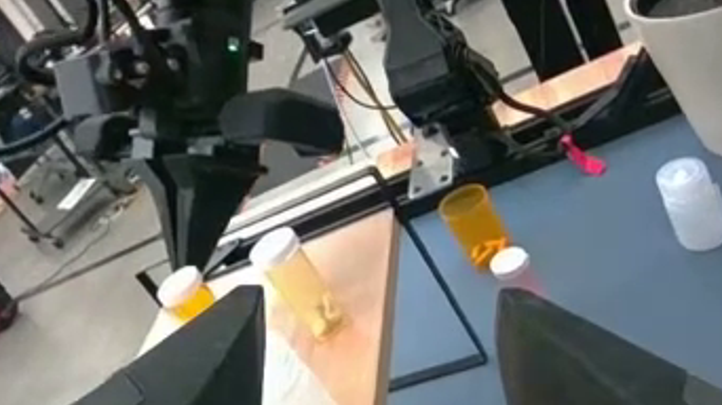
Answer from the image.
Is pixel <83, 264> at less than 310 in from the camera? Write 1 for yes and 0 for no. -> 1
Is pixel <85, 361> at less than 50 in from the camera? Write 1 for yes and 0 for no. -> 0
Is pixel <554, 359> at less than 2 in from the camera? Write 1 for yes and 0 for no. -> 0
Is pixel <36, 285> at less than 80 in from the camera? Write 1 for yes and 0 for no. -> 0
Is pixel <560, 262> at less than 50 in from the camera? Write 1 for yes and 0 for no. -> 1
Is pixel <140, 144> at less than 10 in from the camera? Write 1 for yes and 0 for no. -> 0
